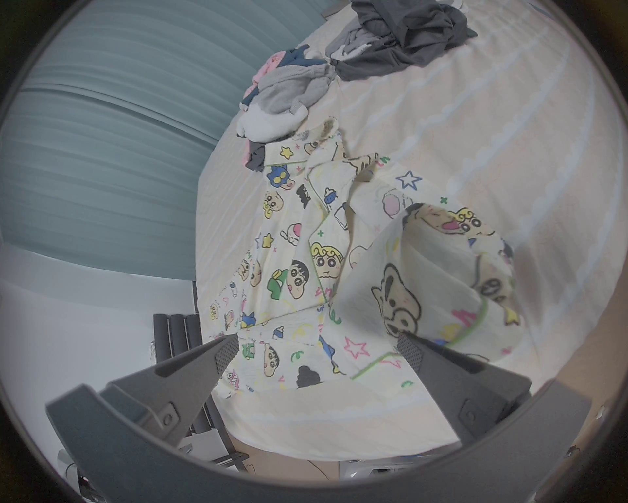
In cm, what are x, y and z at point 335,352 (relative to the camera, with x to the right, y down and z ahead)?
(2.1, 9.7, 14.9)

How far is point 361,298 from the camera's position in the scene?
13.2cm

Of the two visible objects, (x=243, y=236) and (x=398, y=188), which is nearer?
(x=398, y=188)

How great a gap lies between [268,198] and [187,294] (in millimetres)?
2126

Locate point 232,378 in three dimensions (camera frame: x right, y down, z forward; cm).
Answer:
(-15.5, 24.1, 25.9)

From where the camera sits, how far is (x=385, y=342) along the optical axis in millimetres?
120

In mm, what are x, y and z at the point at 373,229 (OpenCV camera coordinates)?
(59, -22, 161)

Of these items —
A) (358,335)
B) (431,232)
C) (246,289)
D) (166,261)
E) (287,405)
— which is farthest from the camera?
(166,261)

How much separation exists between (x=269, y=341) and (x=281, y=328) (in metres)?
0.055

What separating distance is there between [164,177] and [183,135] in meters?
0.383

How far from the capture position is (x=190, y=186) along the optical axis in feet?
3.915

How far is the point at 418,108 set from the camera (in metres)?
0.164

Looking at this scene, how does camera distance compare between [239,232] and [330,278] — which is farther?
[239,232]

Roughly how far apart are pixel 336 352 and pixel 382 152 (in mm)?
240

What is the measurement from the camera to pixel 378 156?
19.5 centimetres

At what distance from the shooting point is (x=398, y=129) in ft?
0.594

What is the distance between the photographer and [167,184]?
1.066 metres

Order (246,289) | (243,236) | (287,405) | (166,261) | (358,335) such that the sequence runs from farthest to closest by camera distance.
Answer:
(166,261), (243,236), (246,289), (287,405), (358,335)

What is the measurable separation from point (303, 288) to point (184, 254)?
203.4 centimetres

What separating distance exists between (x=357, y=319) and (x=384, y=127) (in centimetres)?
24.6

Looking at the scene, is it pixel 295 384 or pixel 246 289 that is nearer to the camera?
pixel 295 384

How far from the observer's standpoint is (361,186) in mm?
180

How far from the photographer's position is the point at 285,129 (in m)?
0.317
